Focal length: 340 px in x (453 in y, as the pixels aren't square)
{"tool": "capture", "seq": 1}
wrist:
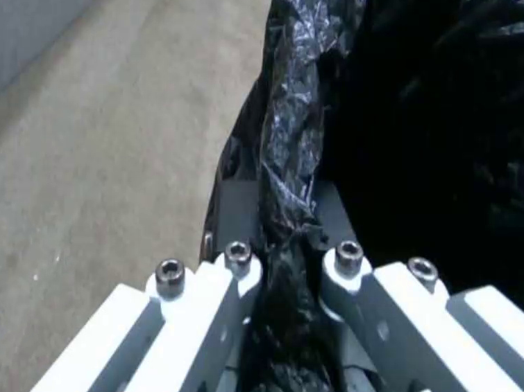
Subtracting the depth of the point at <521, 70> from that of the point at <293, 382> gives -8 centimeters.
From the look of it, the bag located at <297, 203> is 10 centimeters from the camera.
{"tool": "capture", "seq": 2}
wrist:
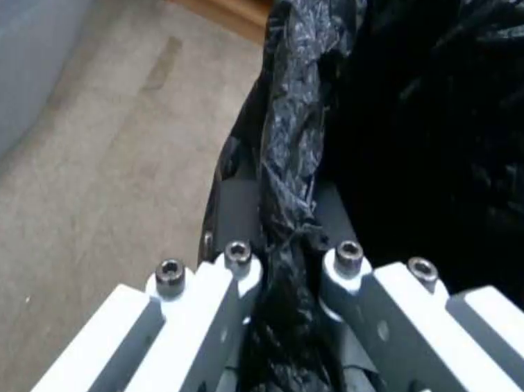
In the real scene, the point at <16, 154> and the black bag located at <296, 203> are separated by 60 centimeters, point to point.
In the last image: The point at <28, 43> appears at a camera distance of 49 centimeters.
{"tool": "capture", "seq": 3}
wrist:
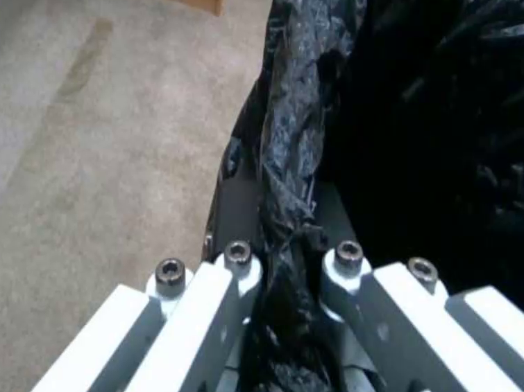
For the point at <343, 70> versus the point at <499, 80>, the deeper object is the point at <499, 80>.
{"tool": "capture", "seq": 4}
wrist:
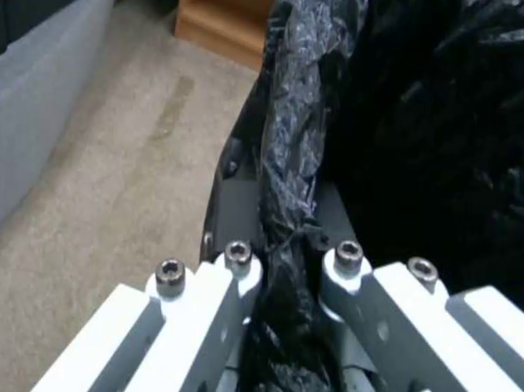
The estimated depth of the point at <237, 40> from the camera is 111 centimeters.
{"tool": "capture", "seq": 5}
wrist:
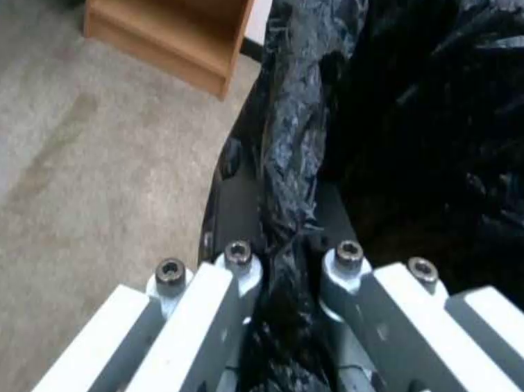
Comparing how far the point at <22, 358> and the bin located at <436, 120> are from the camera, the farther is the point at <22, 358>.
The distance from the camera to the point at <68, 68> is 73 centimeters.
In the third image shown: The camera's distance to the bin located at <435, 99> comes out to 19 centimeters.
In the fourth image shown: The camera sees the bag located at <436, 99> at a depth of 19 centimeters.
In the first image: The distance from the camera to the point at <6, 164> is 47 centimeters.
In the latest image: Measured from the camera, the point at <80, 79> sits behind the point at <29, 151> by 17 centimeters.
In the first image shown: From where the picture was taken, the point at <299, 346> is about 9 centimeters away.
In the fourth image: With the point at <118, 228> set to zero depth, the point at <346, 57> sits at -44 centimeters.
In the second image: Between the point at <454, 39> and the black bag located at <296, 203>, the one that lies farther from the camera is the point at <454, 39>.
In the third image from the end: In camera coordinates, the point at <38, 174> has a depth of 50 centimeters.
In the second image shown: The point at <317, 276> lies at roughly 10 centimeters from the camera.
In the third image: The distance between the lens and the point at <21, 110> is 56 centimeters.
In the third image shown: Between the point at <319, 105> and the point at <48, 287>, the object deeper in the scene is the point at <48, 287>.
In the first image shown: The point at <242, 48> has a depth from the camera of 96 centimeters.
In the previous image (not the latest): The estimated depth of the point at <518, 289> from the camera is 21 centimeters.
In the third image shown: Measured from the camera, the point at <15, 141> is 52 centimeters away.
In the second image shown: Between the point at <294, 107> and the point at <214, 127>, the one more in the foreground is the point at <294, 107>.
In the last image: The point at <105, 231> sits 53 centimeters from the camera.
